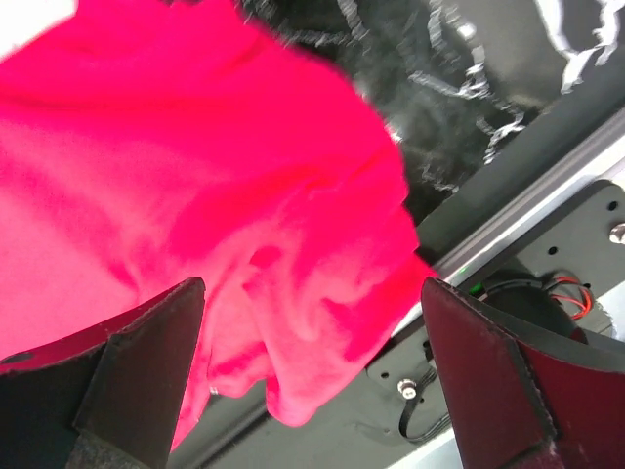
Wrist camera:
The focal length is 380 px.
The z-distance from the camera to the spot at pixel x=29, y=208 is 0.23 metres.
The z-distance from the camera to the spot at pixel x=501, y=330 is 0.09 metres.
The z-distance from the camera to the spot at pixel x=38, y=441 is 0.06 metres.
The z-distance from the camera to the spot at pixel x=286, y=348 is 0.26 metres.
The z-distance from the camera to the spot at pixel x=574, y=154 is 0.22 metres.
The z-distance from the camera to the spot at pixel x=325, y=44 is 0.19 metres.
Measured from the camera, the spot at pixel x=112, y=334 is 0.09 metres away.
